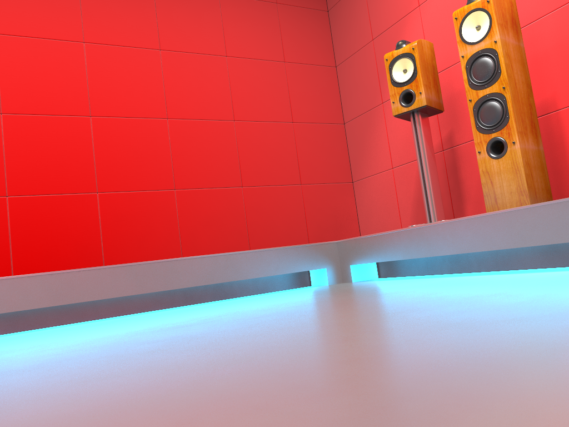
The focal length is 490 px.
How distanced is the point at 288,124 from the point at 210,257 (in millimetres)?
1650

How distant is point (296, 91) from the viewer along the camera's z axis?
3950 mm

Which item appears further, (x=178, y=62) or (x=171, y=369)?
(x=178, y=62)

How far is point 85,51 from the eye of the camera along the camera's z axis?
10.5 ft

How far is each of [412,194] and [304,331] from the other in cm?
258

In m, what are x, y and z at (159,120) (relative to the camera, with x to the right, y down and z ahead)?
(-0.86, -0.63, 3.38)

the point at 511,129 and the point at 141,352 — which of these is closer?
the point at 141,352

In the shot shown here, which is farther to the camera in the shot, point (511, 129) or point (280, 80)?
point (280, 80)

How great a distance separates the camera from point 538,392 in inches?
18.1

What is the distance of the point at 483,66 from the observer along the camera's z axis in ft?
7.37

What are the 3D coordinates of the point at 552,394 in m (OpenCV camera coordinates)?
(0.24, 0.17, 0.45)

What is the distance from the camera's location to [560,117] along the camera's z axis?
2.52 m

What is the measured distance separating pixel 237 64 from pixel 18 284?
90.2 inches

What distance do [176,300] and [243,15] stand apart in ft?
7.66

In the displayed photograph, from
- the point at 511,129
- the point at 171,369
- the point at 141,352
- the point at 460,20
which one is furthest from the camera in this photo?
the point at 460,20

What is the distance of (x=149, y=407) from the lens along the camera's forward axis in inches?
23.3

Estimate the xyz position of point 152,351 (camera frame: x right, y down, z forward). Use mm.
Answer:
(-288, 300, 1075)

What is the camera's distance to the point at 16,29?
3.04m

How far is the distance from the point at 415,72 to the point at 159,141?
1.73 meters

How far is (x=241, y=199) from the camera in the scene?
11.7ft

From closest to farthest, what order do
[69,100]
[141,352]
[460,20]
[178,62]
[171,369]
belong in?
1. [171,369]
2. [141,352]
3. [460,20]
4. [69,100]
5. [178,62]

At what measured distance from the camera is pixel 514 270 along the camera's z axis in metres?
2.12

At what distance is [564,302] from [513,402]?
2.20 feet
